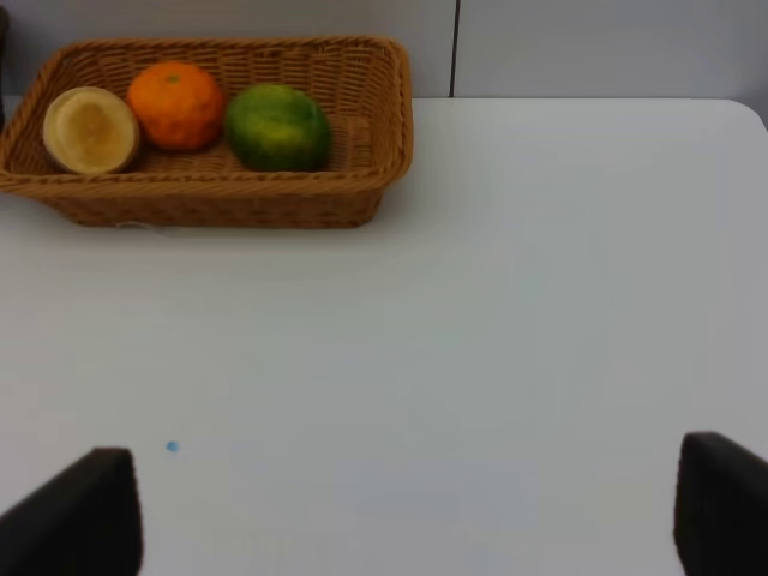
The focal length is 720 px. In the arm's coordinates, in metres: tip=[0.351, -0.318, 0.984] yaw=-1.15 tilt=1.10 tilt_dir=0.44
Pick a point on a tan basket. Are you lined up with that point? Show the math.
Tan basket: pixel (216, 198)
Spot straight below the gripper: below the picture
Error right in the picture ≈ -0.126 m
Error up in the picture ≈ 0.321 m
Picture right, in the arm's axes = (cos(yaw), sin(yaw)) = (cos(-1.15), sin(-1.15)) = (0.408, -0.913)
Picture up, in the arm's axes = (-sin(yaw), cos(yaw)) = (0.913, 0.408)
Move = error right × picture right + error up × picture up = -0.126 × (0.408, -0.913) + 0.321 × (0.913, 0.408) = (0.242, 0.246) m
Target = tip + move = (0.351, -0.318) + (0.242, 0.246) = (0.593, -0.072) m
Length of the move = √(0.242² + 0.246²) = 0.345 m
Lined up (within 0.02 m)? 0.345 ≥ 0.02, so no
